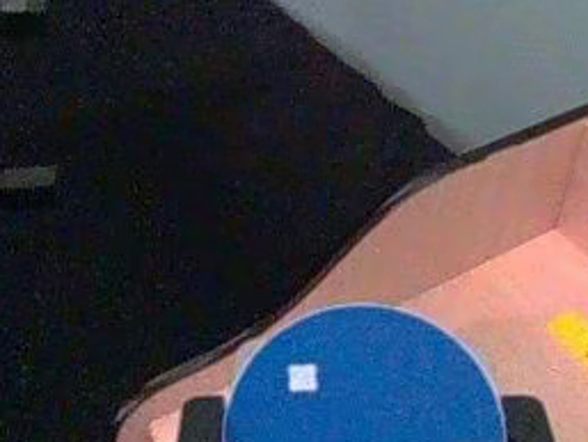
Prompt: ok so the spot at pixel column 445, row 182 and the spot at pixel column 67, row 404, which one is further away from the camera in this shot
Response: the spot at pixel column 67, row 404

Prompt: Estimate how far from the lens the spot at pixel column 563, row 294 is. Round it. Don't use digits.
Response: thirteen inches

Prompt: Depth ordering question: the spot at pixel column 563, row 49 in front of the spot at pixel column 387, row 259 relative to the camera? Write 1 for yes and 0 for no.
Response: 0

Prompt: Range to the spot at pixel column 547, row 301? Round it. Don't use digits.
Response: thirteen inches

Prompt: Compute the depth of the spot at pixel column 122, row 115 in camera coordinates. Round it. Don't use digits.
Response: twenty-one inches

